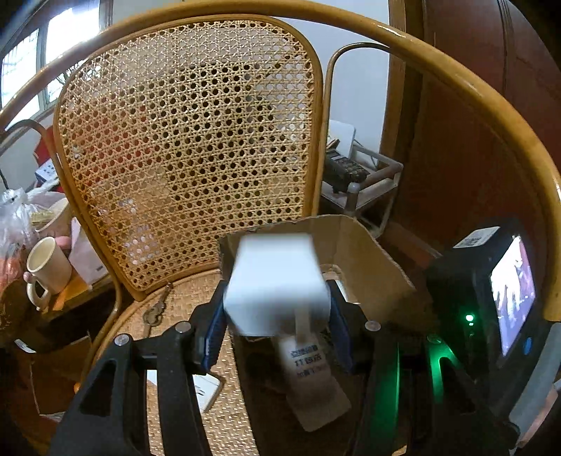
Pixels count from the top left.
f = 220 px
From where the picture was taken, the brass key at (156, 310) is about 0.274 m away.
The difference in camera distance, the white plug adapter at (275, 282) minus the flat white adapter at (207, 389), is -0.077 m.
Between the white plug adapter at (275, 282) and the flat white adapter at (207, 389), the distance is 0.182 m.
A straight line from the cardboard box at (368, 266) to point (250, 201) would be 0.175 m long.
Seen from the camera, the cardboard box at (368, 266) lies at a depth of 0.234 m.
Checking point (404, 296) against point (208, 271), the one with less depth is point (404, 296).
